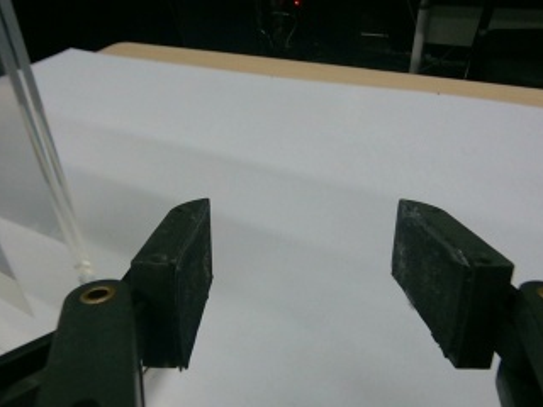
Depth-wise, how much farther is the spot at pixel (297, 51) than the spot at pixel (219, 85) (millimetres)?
1470 mm
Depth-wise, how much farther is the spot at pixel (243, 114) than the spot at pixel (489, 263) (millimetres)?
336 mm
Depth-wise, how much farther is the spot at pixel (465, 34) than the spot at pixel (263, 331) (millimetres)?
1240 mm
